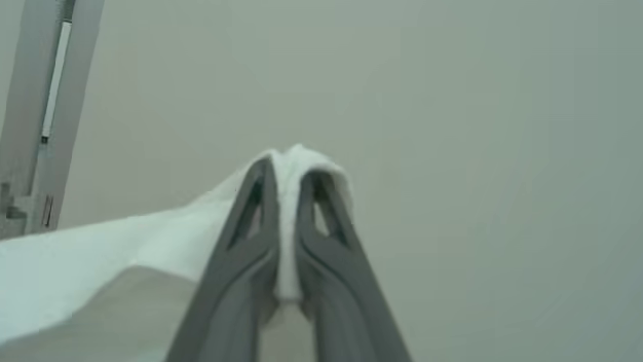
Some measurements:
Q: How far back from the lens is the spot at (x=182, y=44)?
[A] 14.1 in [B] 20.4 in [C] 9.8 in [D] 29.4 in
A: [B] 20.4 in
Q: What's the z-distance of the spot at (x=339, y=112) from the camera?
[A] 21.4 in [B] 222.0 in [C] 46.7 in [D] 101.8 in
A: [A] 21.4 in
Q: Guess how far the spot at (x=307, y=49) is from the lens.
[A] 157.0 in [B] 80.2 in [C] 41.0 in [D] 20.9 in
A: [D] 20.9 in
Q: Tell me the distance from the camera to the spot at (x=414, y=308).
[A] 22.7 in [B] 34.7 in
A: [A] 22.7 in
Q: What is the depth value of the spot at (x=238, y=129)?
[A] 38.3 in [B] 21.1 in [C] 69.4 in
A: [B] 21.1 in
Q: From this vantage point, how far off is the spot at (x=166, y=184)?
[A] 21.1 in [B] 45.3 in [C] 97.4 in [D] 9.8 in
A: [A] 21.1 in
